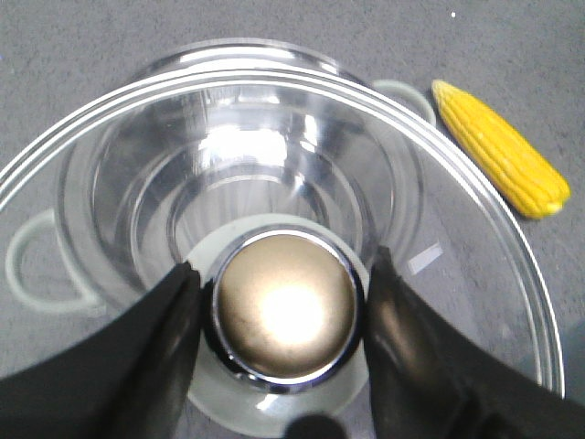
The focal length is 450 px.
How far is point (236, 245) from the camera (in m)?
0.119
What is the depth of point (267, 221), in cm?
13.5
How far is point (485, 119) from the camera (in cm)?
44.8
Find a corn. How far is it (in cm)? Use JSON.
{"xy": [535, 187], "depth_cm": 41.2}
